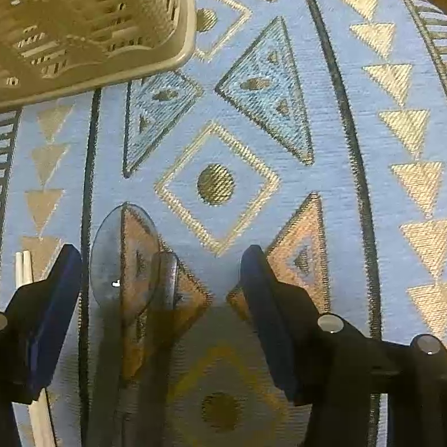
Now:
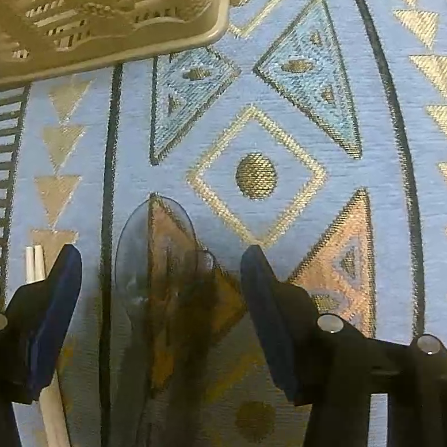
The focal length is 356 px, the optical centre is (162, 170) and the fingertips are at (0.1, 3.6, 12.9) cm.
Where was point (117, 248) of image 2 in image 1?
[94, 252]
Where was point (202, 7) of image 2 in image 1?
[166, 35]
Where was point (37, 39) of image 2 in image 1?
[25, 68]
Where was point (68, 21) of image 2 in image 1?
[53, 51]
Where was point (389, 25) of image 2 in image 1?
[345, 39]
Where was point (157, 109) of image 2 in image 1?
[130, 127]
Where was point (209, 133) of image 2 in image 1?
[174, 148]
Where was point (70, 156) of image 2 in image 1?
[55, 172]
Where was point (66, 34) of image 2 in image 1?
[52, 62]
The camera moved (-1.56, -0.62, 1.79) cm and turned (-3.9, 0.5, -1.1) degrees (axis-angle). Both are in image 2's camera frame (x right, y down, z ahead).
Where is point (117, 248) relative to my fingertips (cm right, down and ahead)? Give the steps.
Match in image 1: (94, 252)
Lens distortion: small
Corrected for the turn = (94, 252) rotated by (3.9, -0.5, 1.1) degrees = (90, 226)
Parallax in x = 90 - 117 = -27 px
Pixels from centre = 90 - 162 = -72 px
Depth = (focal length * move right - pixels from centre * move ahead) / parallax = (356 * (-1.56) - (-72) * 1.79) / (-27) = (-555.36 - (-128.88)) / (-27) = -426.48 / (-27) = 15.8 cm
Right of the camera = (x - centre x) * depth / focal length = (117 - 162) * 15.8 / 356 = -2.0 cm
Down from the camera = (y - centre y) * depth / focal length = (248 - 170) * 15.8 / 356 = 3.5 cm
Offset = (right, down, depth) - fingertips = (-2.0, 3.5, 15.8) - (0.1, 3.6, 12.9) = (-2.1, -0.1, 2.9) cm
If I closed now, would that point be between the fingertips? no
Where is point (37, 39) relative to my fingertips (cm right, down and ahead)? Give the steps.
Match in image 1: (25, 68)
Lens distortion: too large to triangulate
Depth by eye ~ 16.4 cm
Right of the camera ~ -6.4 cm
Down from the camera ~ -6.6 cm
Offset = (right, down, depth) - fingertips = (-6.4, -6.6, 16.4) - (0.1, 3.6, 12.9) = (-6.5, -10.2, 3.5) cm
If I closed now, would that point be between the fingertips? no
